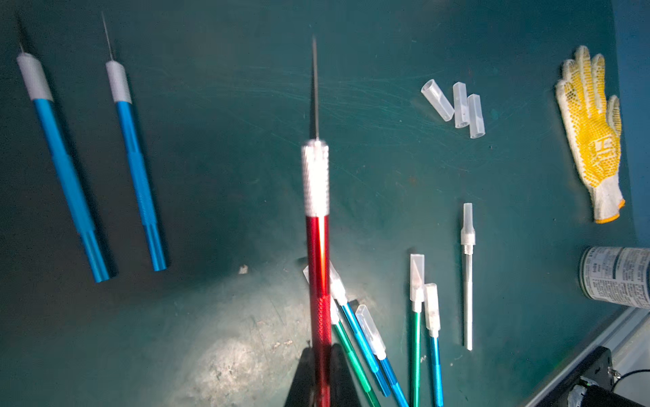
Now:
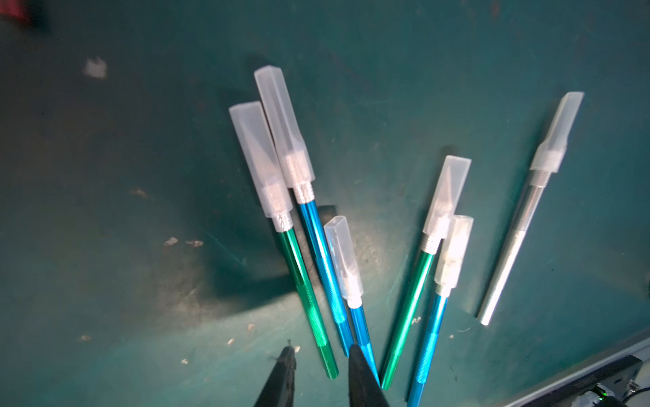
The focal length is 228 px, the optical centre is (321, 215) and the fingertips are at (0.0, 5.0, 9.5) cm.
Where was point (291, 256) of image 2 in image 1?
[340, 337]
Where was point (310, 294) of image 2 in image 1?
[355, 358]
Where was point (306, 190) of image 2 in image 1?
[343, 299]
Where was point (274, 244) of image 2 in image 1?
[331, 331]
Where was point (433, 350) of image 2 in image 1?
[440, 377]
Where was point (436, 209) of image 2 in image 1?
[413, 285]
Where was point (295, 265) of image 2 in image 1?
[343, 341]
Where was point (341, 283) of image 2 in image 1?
[371, 345]
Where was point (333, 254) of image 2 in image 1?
[364, 329]
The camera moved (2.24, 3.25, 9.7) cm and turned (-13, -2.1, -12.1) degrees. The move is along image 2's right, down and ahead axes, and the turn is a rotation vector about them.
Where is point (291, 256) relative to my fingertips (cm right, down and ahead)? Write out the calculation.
In image 1: (340, 337)
Lens distortion: small, but non-square pixels can throw off triangulation
Depth by eye ≈ 10.5 cm
Right of the camera ≈ -1.4 cm
Down from the camera ≈ 1.7 cm
Offset = (right, down, depth) − fingertips = (-1.4, 1.7, 10.5) − (0.0, 5.0, 9.5) = (-1.4, -3.3, 1.0) cm
Is that point where the fingertips would close? no
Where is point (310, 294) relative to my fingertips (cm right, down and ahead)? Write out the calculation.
In image 1: (355, 358)
Lens distortion: small, but non-square pixels can throw off triangulation
Depth by eye ≈ 11.3 cm
Right of the camera ≈ -0.5 cm
Down from the camera ≈ 3.6 cm
Offset = (right, down, depth) − fingertips = (-0.5, 3.6, 11.3) − (0.0, 5.0, 9.5) = (-0.5, -1.4, 1.8) cm
Is that point where the fingertips would close? no
